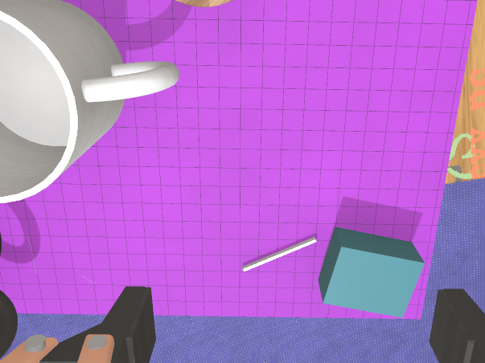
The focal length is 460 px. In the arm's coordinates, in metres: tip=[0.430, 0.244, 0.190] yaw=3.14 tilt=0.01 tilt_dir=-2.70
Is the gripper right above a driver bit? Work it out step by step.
Driver bit: pixel (279, 254)
Where the gripper would land: (275, 158)
Gap right in the picture ≈ 0.003 m
Gap up in the picture ≈ -0.063 m
Picture right, in the arm's axes = (cos(yaw), sin(yaw)) = (cos(3.14), sin(3.14)) = (-1.000, 0.002)
Picture up, in the arm's axes = (-sin(yaw), cos(yaw)) = (-0.002, -1.000)
Move = gap right * picture right + gap up * picture up = 0.003 * (-1.000, 0.002) + (-0.063) * (-0.002, -1.000) = (-0.003, 0.063) m
New position = tip + move = (0.430, 0.244) + (-0.003, 0.063) = (0.427, 0.307) m
Distance to move = sqrt((-0.003)^2 + 0.063^2) = 0.063 m
Lined up (within 0.02 m)? 0.063 >= 0.02, so no
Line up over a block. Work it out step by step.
Block: pixel (369, 272)
Where the gripper would land: (275, 158)
Gap right in the picture ≈ 0.055 m
Gap up in the picture ≈ -0.063 m
Picture right, in the arm's axes = (cos(yaw), sin(yaw)) = (cos(3.14), sin(3.14)) = (-1.000, 0.002)
Picture up, in the arm's axes = (-sin(yaw), cos(yaw)) = (-0.002, -1.000)
Move = gap right * picture right + gap up * picture up = 0.055 * (-1.000, 0.002) + (-0.063) * (-0.002, -1.000) = (-0.055, 0.063) m
New position = tip + move = (0.430, 0.244) + (-0.055, 0.063) = (0.375, 0.307) m
Distance to move = sqrt((-0.055)^2 + 0.063^2) = 0.084 m
Lined up already (within 0.02 m)? 0.084 >= 0.02, so no
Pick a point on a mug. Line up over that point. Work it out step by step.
Mug: pixel (44, 95)
Where the gripper would land: (275, 158)
Gap right in the picture ≈ -0.129 m
Gap up in the picture ≈ 0.038 m
Picture right, in the arm's axes = (cos(yaw), sin(yaw)) = (cos(3.14), sin(3.14)) = (-1.000, 0.002)
Picture up, in the arm's axes = (-sin(yaw), cos(yaw)) = (-0.002, -1.000)
Move = gap right * picture right + gap up * picture up = -0.129 * (-1.000, 0.002) + 0.038 * (-0.002, -1.000) = (0.129, -0.038) m
New position = tip + move = (0.430, 0.244) + (0.129, -0.038) = (0.559, 0.206) m
Distance to move = sqrt(0.129^2 + (-0.038)^2) = 0.134 m
Lined up already (within 0.02 m)? 0.134 >= 0.02, so no
